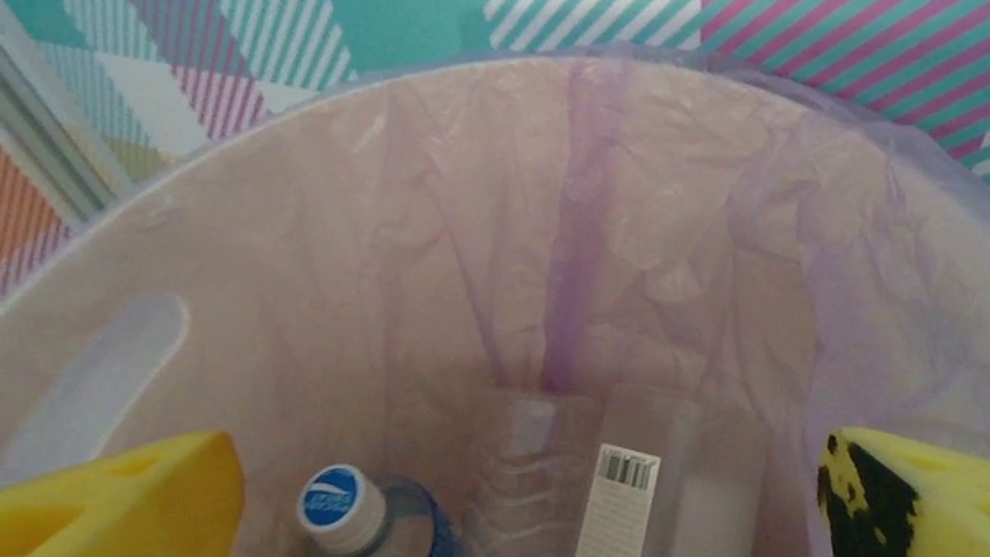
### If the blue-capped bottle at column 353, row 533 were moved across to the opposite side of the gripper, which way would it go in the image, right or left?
right

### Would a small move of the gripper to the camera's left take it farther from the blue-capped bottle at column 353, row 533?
no

